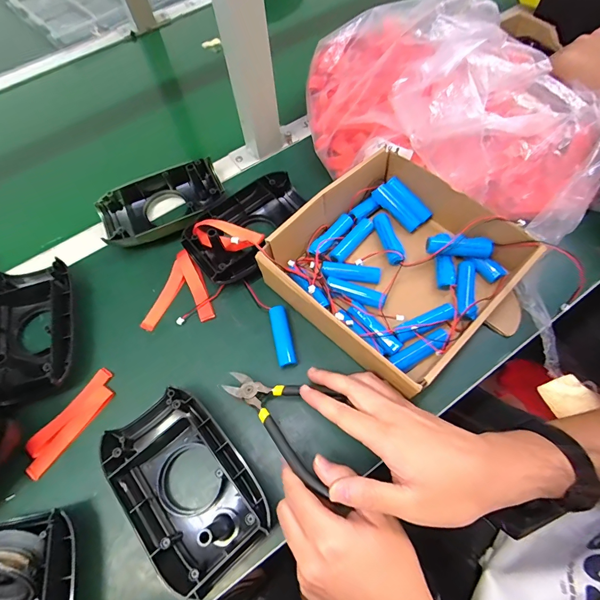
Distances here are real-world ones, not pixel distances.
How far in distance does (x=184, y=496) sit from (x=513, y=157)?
49.7cm

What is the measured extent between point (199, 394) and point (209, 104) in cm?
74.1

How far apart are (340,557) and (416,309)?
251mm

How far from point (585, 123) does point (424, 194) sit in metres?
0.183

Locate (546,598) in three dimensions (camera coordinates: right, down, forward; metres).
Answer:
(0.212, 0.258, 0.308)

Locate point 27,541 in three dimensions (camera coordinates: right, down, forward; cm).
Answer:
(-21.8, 19.3, 28.5)

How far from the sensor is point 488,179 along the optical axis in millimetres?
413

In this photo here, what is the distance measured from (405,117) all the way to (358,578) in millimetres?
427

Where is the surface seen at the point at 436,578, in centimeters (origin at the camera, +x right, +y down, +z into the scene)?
(12.9, 26.4, 33.8)

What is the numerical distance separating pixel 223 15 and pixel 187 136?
60.8cm

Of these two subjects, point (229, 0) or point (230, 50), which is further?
point (230, 50)

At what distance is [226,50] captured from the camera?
0.405m

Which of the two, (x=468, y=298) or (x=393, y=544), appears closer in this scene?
(x=393, y=544)

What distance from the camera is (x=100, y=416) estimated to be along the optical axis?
1.194ft

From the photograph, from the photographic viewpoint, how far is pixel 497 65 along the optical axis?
35.8 cm

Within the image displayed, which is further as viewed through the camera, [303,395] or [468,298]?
[468,298]

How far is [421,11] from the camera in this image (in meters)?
0.445

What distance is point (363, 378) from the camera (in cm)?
33.1

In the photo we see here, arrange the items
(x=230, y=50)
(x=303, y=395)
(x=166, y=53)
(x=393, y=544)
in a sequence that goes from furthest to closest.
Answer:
(x=166, y=53) > (x=230, y=50) > (x=303, y=395) > (x=393, y=544)

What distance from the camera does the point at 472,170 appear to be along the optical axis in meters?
0.412

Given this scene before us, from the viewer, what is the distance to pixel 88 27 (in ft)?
2.202

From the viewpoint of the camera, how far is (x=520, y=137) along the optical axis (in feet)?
1.310

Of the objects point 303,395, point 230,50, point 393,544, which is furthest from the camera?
point 230,50
